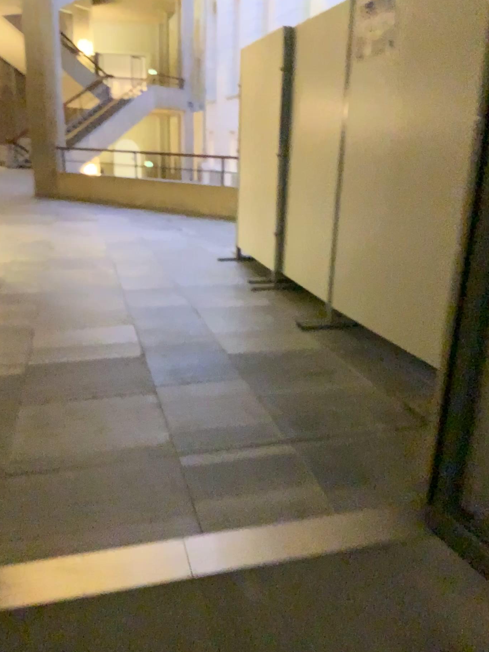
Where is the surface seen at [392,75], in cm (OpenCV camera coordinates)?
(75, -126, 291)

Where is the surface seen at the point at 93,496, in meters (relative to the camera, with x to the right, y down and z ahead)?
(-0.50, 0.56, 1.92)

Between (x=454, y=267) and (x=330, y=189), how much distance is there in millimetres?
1994

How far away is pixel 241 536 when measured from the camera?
5.63 ft

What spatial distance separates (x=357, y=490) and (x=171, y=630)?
32.5 inches

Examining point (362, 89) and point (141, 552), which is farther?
point (362, 89)

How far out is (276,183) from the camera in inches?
182

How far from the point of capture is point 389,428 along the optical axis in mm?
2431

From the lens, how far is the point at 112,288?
177 inches

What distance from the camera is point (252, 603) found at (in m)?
1.49

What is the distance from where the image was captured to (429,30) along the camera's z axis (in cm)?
260

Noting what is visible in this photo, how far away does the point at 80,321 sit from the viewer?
12.2ft

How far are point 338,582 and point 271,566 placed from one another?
0.19 m

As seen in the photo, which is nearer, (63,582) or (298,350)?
(63,582)

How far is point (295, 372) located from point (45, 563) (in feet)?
5.50

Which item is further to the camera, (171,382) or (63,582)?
(171,382)

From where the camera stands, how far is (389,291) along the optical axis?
121 inches

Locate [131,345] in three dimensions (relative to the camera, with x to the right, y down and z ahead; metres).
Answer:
(-0.65, 0.11, 3.33)

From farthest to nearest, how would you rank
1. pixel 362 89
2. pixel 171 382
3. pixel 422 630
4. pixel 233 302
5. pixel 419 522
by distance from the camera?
pixel 233 302
pixel 362 89
pixel 171 382
pixel 419 522
pixel 422 630

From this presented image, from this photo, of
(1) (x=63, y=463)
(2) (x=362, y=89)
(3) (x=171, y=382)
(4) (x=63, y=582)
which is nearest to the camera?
(4) (x=63, y=582)

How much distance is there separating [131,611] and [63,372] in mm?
1680

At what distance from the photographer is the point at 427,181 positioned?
8.82ft

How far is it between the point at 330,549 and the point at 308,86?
320 centimetres
